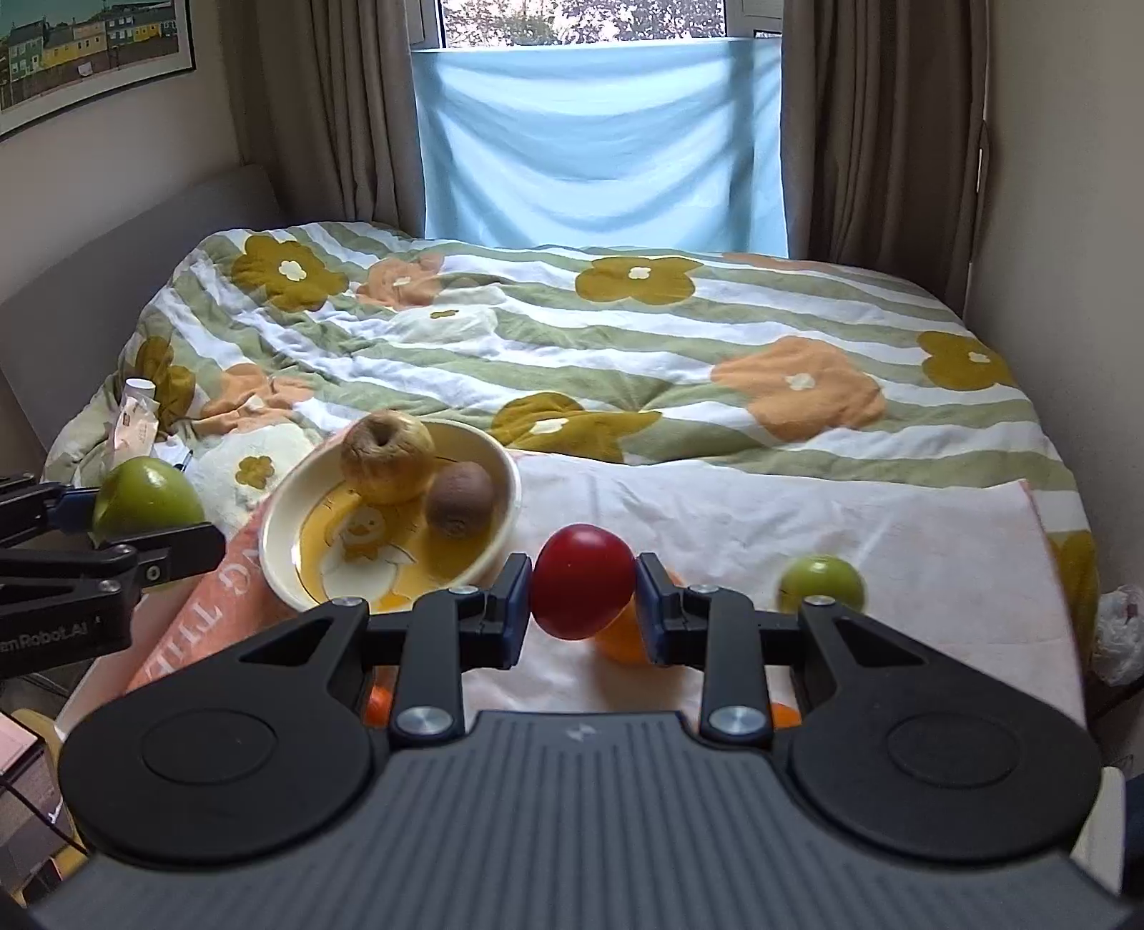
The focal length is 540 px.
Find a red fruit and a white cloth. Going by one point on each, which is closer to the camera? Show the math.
Red fruit: pixel (585, 569), depth ~ 13.7 cm
White cloth: pixel (955, 566), depth ~ 30.6 cm
Compare the depths: 13.7 < 30.6
Answer: red fruit
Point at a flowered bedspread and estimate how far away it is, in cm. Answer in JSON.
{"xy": [752, 363], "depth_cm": 86.6}
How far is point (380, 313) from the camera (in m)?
1.143
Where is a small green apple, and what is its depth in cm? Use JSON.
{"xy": [808, 576], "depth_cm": 27.3}
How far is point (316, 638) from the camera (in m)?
0.082
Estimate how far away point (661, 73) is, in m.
1.223
